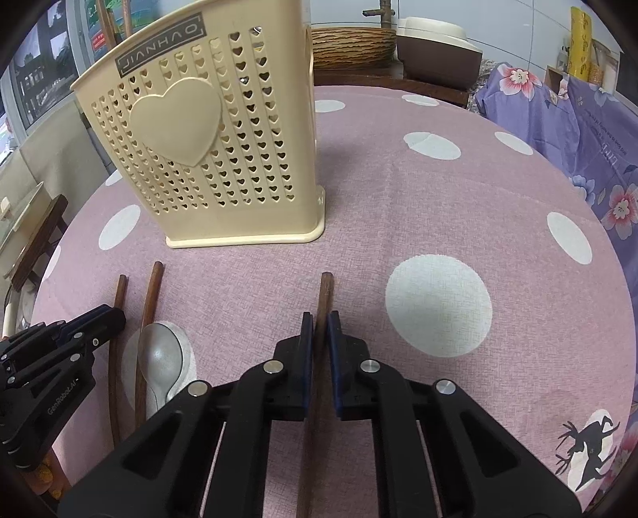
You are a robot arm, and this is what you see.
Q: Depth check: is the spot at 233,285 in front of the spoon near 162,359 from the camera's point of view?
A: no
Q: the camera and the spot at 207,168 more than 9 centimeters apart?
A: yes
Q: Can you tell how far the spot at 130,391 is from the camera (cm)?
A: roughly 10.5 centimeters
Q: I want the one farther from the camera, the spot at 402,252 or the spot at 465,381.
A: the spot at 402,252
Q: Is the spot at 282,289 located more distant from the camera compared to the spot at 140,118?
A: yes
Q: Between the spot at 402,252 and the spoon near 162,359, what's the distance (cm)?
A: roughly 16.3 centimeters
